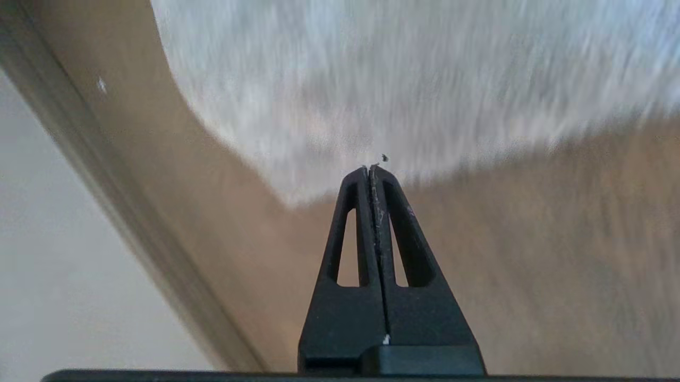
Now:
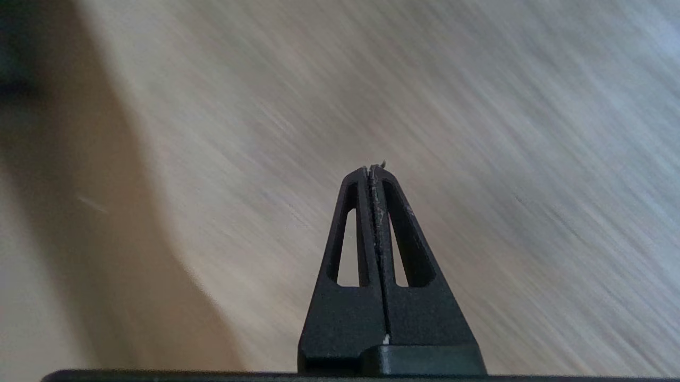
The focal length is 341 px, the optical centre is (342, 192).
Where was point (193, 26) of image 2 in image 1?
out of view
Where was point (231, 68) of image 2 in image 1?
out of view
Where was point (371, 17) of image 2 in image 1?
out of view
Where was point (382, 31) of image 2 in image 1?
out of view
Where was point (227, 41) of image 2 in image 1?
out of view
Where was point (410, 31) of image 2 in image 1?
out of view
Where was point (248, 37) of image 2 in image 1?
out of view
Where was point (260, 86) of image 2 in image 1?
out of view
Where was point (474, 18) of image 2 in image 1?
out of view
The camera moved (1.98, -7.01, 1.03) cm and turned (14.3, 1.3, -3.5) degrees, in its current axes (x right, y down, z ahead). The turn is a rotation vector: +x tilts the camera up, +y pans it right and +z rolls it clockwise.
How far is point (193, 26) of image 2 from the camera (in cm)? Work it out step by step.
In image 1: out of view, so can't triangulate
Depth by eye ≈ 22.0 cm
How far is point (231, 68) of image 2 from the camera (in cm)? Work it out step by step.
In image 1: out of view, so can't triangulate
Depth by eye ≈ 21.4 cm
